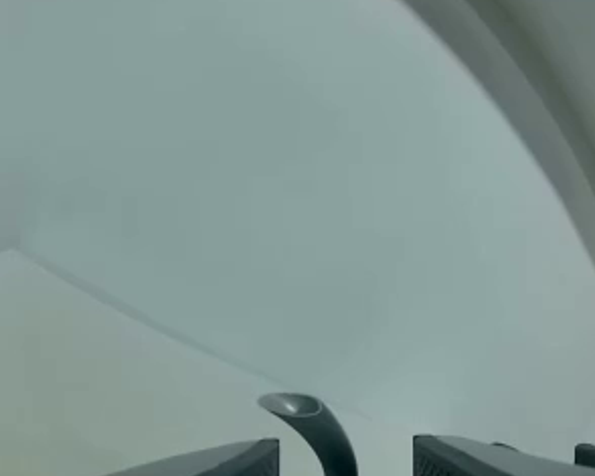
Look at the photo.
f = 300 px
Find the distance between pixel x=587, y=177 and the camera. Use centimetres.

About 49.3 cm.

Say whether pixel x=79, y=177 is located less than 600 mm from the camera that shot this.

Yes

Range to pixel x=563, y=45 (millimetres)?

Somewhere near 374 mm.

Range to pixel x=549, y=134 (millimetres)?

460 mm or so.

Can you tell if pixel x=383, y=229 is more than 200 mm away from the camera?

Yes

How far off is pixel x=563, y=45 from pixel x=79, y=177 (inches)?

That's roughly 29.5 in.

